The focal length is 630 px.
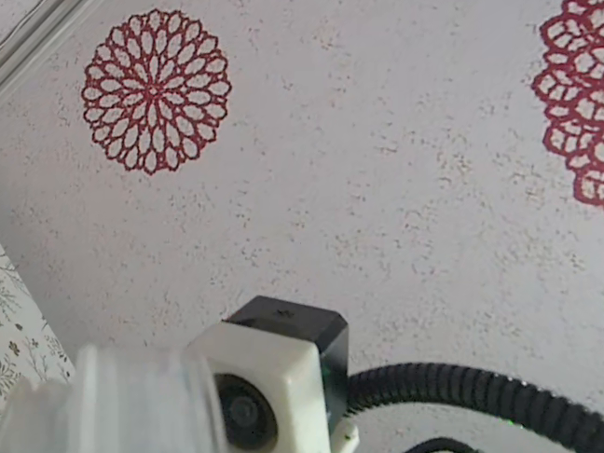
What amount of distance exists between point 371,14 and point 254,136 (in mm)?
194

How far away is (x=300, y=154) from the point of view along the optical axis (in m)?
0.800

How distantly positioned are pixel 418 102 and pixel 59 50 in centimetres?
47.0

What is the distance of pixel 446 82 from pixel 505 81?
5.9cm

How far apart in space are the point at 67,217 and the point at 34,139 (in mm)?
117

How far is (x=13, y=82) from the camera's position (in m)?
0.799

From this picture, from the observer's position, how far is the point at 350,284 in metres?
0.803

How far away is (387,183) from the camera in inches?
31.34

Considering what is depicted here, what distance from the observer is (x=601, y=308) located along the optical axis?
2.572 ft

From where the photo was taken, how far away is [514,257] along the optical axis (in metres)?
0.788

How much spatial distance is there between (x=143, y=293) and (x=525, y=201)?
457 mm

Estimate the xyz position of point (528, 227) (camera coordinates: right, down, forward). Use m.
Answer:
(0.230, -0.004, 0.787)

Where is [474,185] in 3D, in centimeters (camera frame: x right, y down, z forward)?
(17.9, -4.7, 78.9)

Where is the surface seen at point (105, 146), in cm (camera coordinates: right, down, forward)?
(-26.8, -10.1, 81.2)

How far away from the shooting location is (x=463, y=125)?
2.585ft

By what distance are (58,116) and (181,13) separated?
21.7 centimetres

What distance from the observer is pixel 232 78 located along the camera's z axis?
0.801 m

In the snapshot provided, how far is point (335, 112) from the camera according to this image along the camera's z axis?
0.796m
